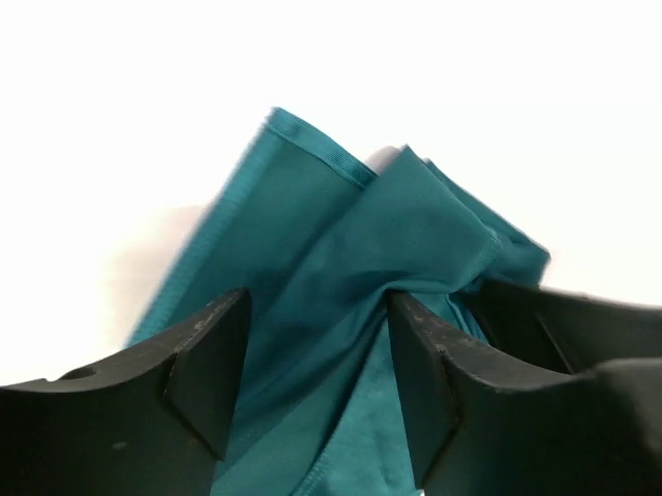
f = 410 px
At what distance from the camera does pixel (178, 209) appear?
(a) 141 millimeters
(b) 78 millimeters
a
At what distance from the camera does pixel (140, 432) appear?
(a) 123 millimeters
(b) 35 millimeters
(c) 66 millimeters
c
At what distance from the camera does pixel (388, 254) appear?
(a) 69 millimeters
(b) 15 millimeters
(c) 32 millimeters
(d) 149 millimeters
d
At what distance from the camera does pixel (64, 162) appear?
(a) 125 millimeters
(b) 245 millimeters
a
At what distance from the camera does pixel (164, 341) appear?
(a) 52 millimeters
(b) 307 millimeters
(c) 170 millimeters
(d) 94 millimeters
d
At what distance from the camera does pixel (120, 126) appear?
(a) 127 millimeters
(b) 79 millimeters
a
